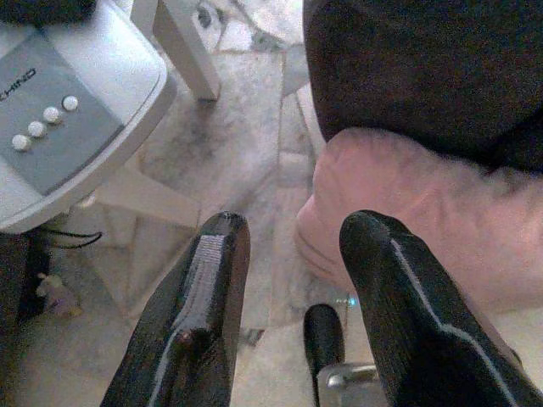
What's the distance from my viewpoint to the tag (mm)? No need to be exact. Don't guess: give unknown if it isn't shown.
unknown
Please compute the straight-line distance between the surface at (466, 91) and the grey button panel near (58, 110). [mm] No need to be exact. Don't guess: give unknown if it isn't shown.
Roughly 347 millimeters
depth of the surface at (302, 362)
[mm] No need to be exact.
Roughly 624 millimeters
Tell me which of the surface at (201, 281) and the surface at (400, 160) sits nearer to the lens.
The surface at (201, 281)
